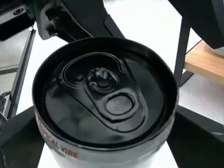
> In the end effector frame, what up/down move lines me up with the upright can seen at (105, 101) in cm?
up: 2.1 centimeters
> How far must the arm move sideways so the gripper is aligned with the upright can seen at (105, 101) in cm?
left: 0.3 centimeters
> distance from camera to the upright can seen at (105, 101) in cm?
roughly 7.5 centimeters
